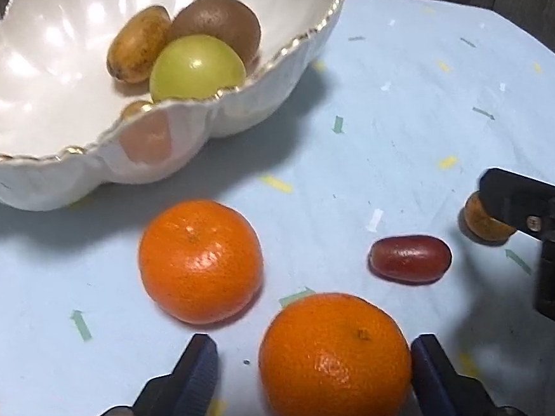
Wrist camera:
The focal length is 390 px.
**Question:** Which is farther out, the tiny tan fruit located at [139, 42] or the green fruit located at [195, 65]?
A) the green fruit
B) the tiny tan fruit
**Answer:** B) the tiny tan fruit

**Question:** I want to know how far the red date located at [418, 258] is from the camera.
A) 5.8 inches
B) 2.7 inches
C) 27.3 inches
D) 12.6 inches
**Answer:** A) 5.8 inches

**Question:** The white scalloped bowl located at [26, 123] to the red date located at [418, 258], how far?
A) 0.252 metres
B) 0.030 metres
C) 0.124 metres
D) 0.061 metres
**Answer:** A) 0.252 metres

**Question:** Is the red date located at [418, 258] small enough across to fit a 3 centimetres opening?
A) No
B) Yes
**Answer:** B) Yes

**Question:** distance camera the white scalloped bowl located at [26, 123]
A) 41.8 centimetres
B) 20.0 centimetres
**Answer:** B) 20.0 centimetres

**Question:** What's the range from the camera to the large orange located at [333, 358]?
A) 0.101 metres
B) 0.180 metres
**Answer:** A) 0.101 metres

